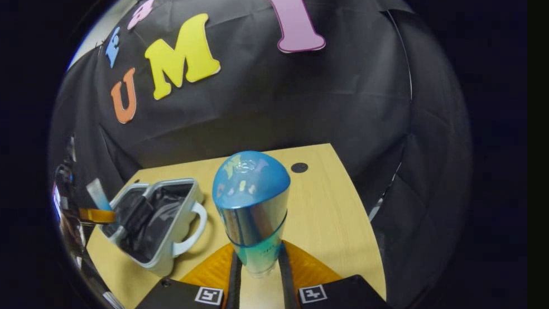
How far away from the viewer does the bottle at pixel x=251, y=198 sit, in centimeters? Number only.

6.4

How far away from the viewer does the spot at pixel x=357, y=250 sit, in centimeters? Number only.

30.6

How far away from the viewer does the suitcase at pixel x=164, y=262 sit, in centimeters? Number only.

28.3

How far away from the viewer does the table at pixel x=332, y=220 sit, in centimeters? Number only.

39.5

How far away from the viewer does the spot at pixel x=316, y=81 sit, in centimeters? Number only.

63.5

How far away from the viewer does the tabletop at pixel x=299, y=167 sit, in centimeters? Number only.

62.5

